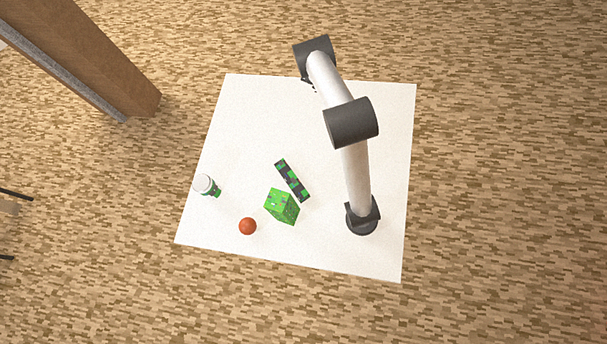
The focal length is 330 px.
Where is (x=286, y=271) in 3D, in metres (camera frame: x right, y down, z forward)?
(-0.090, 0.536, 1.768)

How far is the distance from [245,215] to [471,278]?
1164 millimetres

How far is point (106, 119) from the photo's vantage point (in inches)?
92.37

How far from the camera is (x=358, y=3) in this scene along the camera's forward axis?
2.362m

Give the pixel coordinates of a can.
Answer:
[206, 186]

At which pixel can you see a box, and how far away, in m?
(292, 180), 1.232 m

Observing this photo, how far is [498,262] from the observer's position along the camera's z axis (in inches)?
63.93

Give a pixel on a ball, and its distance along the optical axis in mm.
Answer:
(247, 226), 1169 mm

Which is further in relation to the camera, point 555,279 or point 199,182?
point 555,279

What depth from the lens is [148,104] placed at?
2216 millimetres

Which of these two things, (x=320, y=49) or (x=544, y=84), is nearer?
(x=320, y=49)

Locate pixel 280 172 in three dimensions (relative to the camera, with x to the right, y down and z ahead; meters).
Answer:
(-0.088, 0.001, 1.252)

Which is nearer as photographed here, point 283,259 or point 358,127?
point 358,127

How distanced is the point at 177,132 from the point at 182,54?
662 millimetres

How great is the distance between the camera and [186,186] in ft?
6.726

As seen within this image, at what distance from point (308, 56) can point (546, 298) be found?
1596mm

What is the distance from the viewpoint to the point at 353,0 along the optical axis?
7.810 ft

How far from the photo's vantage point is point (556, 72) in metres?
1.933

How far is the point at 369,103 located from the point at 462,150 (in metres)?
1.425

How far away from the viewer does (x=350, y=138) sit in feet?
2.176
